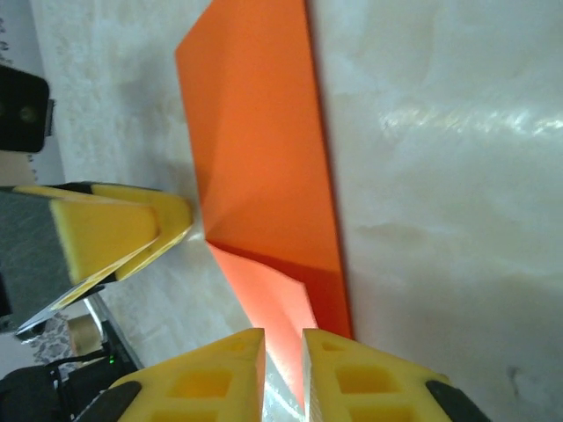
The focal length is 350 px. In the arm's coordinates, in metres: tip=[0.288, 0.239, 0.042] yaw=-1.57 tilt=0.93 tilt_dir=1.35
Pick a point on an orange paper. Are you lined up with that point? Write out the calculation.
Orange paper: pixel (244, 57)
Where the gripper would land, going straight down: (358, 308)
Offset right in the picture ≈ -0.055 m
Offset up in the picture ≈ 0.081 m
Picture right, in the arm's axes = (cos(yaw), sin(yaw)) = (cos(-1.57), sin(-1.57)) = (0.001, -1.000)
Picture up, in the arm's axes = (-sin(yaw), cos(yaw)) = (1.000, 0.001)
Move = offset right × picture right + offset up × picture up = -0.055 × (0.001, -1.000) + 0.081 × (1.000, 0.001) = (0.081, 0.055) m
Target = tip + move = (0.288, 0.239) + (0.081, 0.055) = (0.369, 0.294) m
Distance to move = √(0.081² + 0.055²) = 0.098 m
Lined up (within 0.02 m)? 0.098 ≥ 0.02, so no
